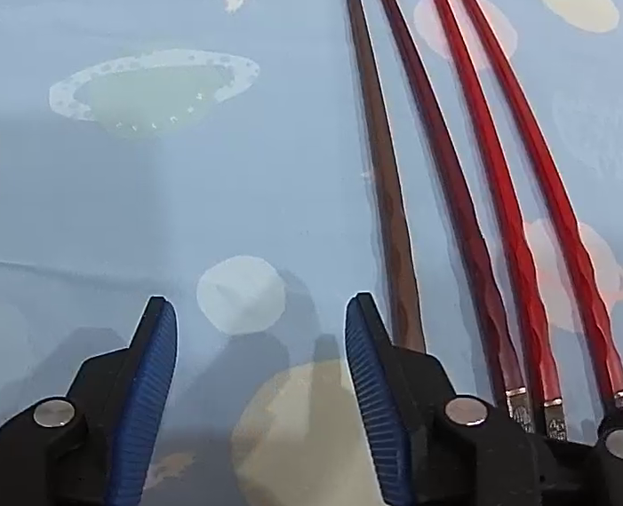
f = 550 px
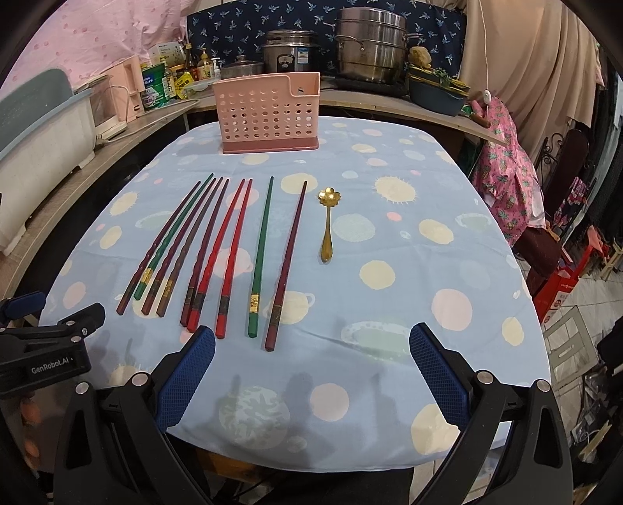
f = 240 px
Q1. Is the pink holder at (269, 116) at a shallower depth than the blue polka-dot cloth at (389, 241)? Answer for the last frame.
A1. no

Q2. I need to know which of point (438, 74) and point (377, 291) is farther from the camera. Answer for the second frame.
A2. point (438, 74)

